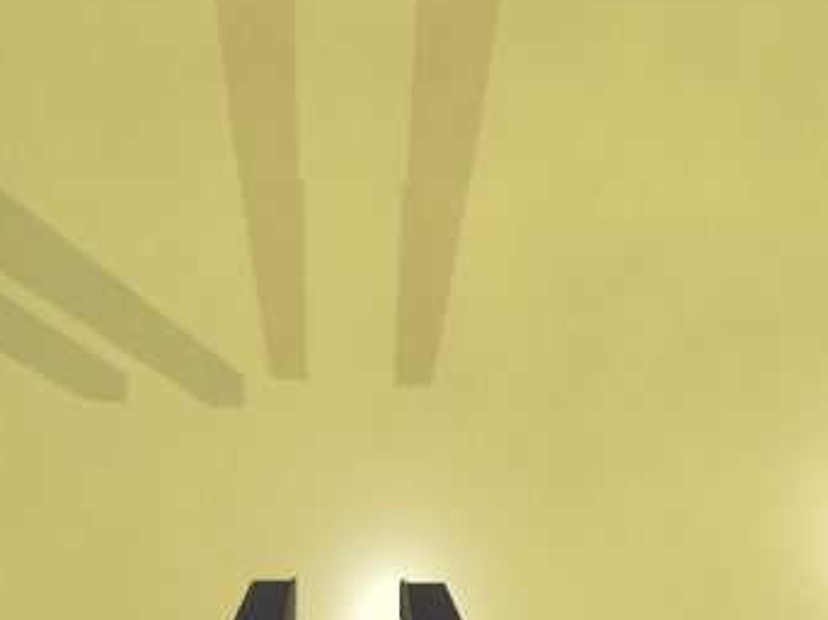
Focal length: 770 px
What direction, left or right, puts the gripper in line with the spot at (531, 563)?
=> right
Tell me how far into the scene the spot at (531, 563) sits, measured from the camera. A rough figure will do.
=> approx. 18 cm
